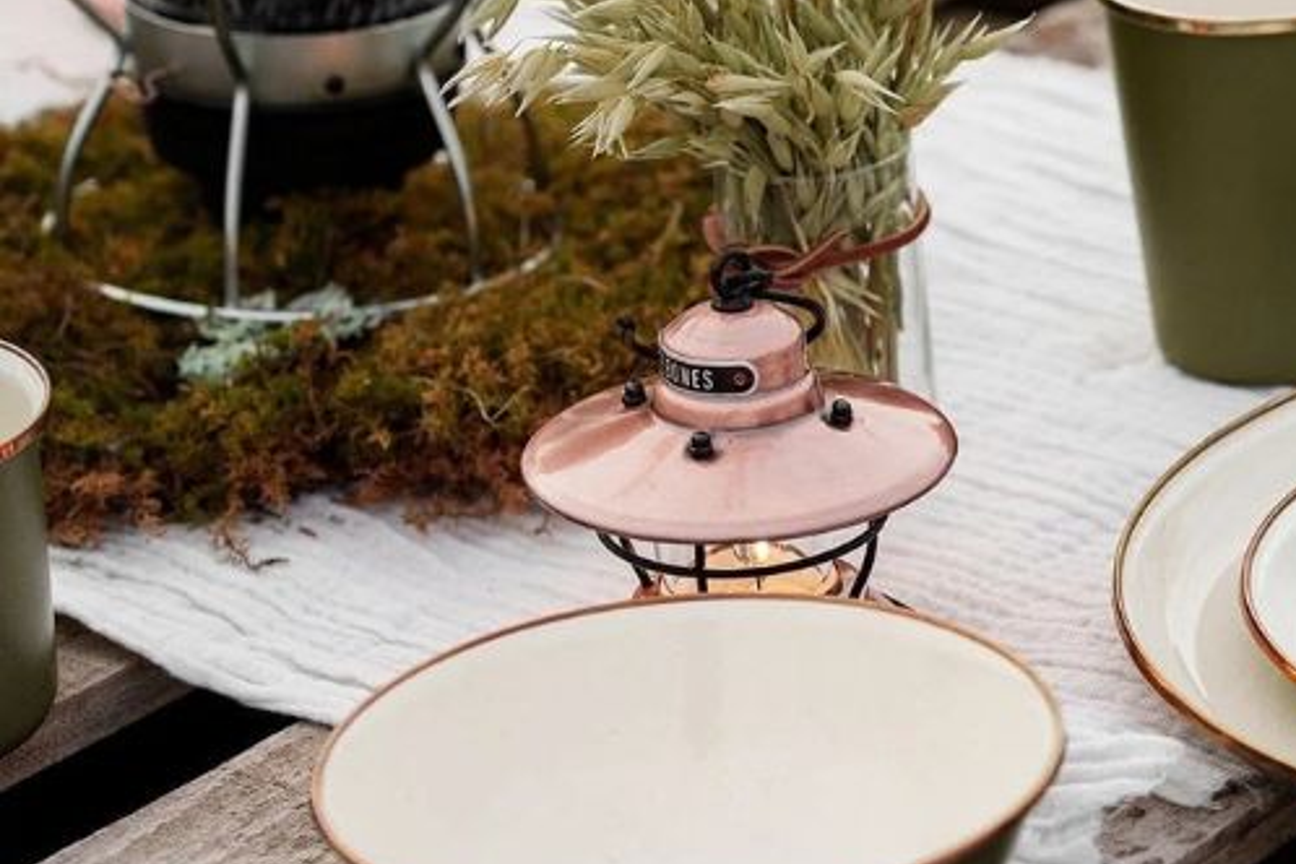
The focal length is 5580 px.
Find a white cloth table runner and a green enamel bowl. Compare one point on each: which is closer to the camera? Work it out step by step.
White cloth table runner: pixel (953, 545), depth ≈ 149.5 cm
Green enamel bowl: pixel (688, 818), depth ≈ 132.0 cm
Depths: 132.0 < 149.5
Answer: green enamel bowl
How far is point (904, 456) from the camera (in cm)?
137.5
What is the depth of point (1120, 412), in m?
1.57
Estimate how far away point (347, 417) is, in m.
1.52
